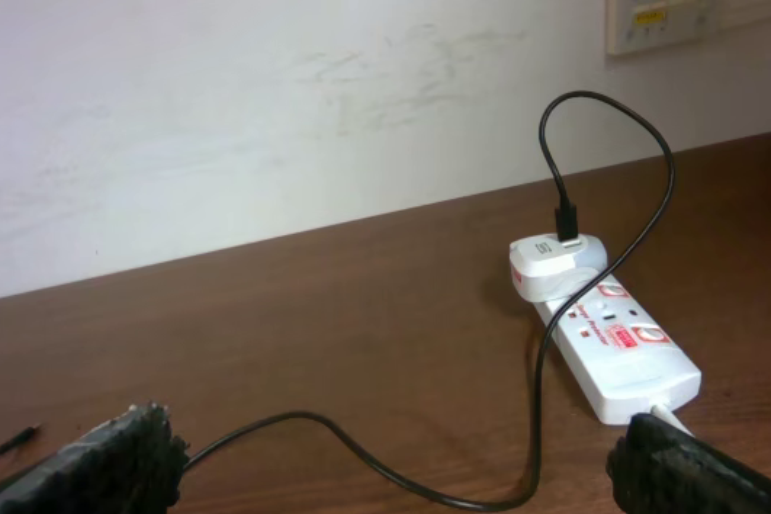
### Find the true width of the power strip at pixel column 635, row 372. Measure in inches.
3.7

### Give the depth of the power strip at pixel column 635, row 372 relative to the camera. Measure in inches.
11.2

